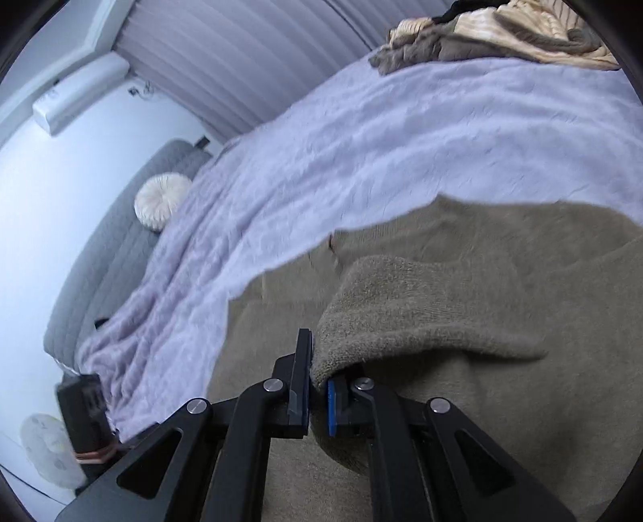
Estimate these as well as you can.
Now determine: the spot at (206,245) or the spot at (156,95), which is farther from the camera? the spot at (156,95)
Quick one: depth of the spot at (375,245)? ~0.22 m
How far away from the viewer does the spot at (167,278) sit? ~0.73 m
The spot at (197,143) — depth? ~1.72 m
